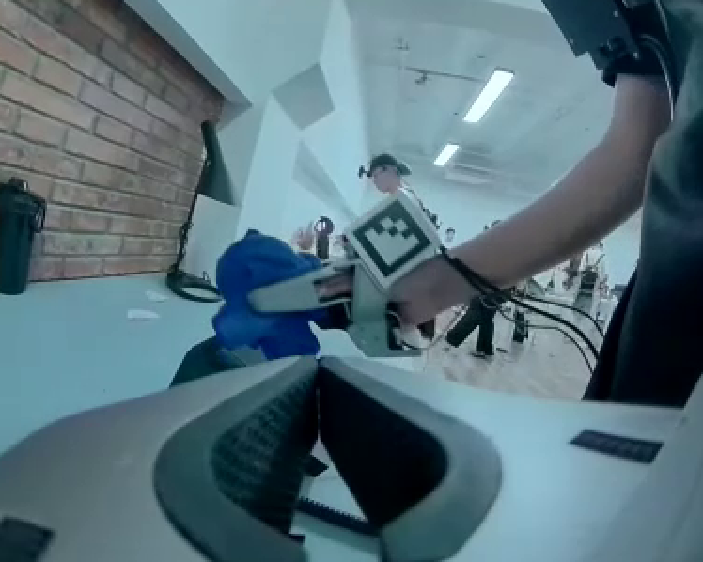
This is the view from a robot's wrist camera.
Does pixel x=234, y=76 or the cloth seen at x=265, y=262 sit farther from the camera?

pixel x=234, y=76

